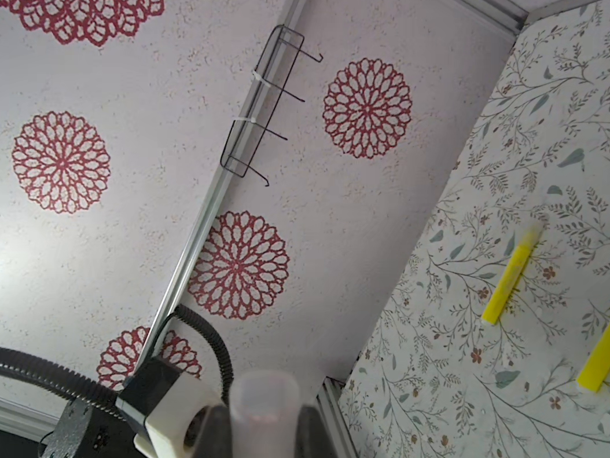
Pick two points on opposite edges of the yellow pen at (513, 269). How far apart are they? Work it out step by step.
Physical span: about 13.1 cm
Opposite edges: (487, 322), (537, 221)
Span in the image = sqrt((537 - 487)^2 + (322 - 221)^2) = 113 px
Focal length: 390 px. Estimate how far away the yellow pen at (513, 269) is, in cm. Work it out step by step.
Depth = focal length * physical span / span in the image = 390 * 13.1 / 113 = 45.2 cm
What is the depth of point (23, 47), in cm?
65.8
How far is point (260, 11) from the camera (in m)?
0.679
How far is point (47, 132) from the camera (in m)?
0.686
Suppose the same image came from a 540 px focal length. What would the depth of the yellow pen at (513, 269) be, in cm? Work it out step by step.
Depth = focal length * physical span / span in the image = 540 * 13.1 / 113 = 62.6 cm
